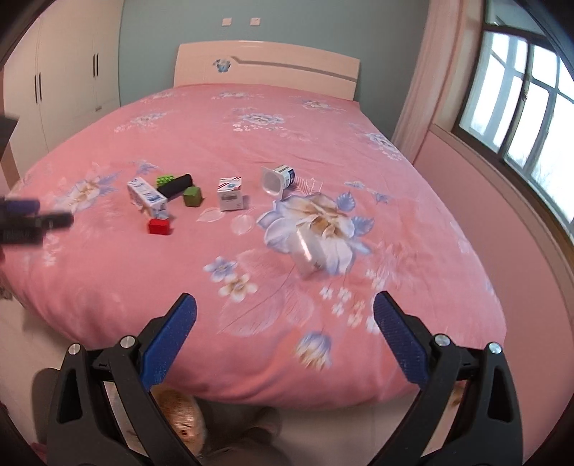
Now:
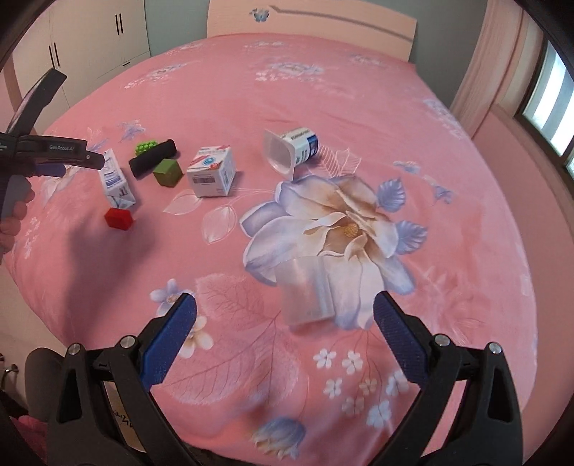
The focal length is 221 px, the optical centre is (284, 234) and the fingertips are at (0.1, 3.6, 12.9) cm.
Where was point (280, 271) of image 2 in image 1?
[288, 245]
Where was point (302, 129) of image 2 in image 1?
[284, 166]
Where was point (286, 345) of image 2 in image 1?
[301, 287]
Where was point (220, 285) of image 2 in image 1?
[253, 256]
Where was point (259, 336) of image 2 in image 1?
[284, 281]
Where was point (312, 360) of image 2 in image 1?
[319, 294]
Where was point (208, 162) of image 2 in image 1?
[231, 186]
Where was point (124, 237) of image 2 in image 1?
[169, 239]
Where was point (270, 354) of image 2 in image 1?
[293, 292]
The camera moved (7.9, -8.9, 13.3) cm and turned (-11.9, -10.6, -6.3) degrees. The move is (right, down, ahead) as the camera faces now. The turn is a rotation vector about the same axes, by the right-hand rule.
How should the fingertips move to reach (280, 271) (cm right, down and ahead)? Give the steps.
In image 1: (288, 245)
Lens distortion: small
With the camera's turn undone = (288, 245) rotated by (11.9, 10.6, 6.3) degrees = (331, 201)
Parallax in y = 201 - 271 = -70 px
Pixels from centre = 201 - 234 = -33 px
Depth = (focal length · move down - pixels from centre · move ahead) / parallax = (221 · (-8.9) - (-33) · 13.3) / (-70) = (-1966.9 - (-438.9)) / (-70) = -1528 / (-70) = 21.8 cm
Right of the camera = (x - centre x) · depth / focal length = (280 - 284) · 21.8 / 221 = -0.4 cm
Down from the camera = (y - centre y) · depth / focal length = (271 - 234) · 21.8 / 221 = 3.6 cm
Offset = (right, down, depth) - fingertips = (-0.4, 3.6, 21.8) - (0.1, 3.6, 12.9) = (-0.5, 0.0, 8.9) cm
Between the fingers? no
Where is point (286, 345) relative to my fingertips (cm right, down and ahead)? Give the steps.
In image 1: (301, 287)
Lens distortion: too large to triangulate
Depth by eye ≈ 19.1 cm
Right of the camera ≈ 0.2 cm
Down from the camera ≈ 10.5 cm
Offset = (right, down, depth) - fingertips = (0.2, 10.5, 19.1) - (0.1, 3.6, 12.9) = (0.1, 6.9, 6.2) cm
Between the fingers? no
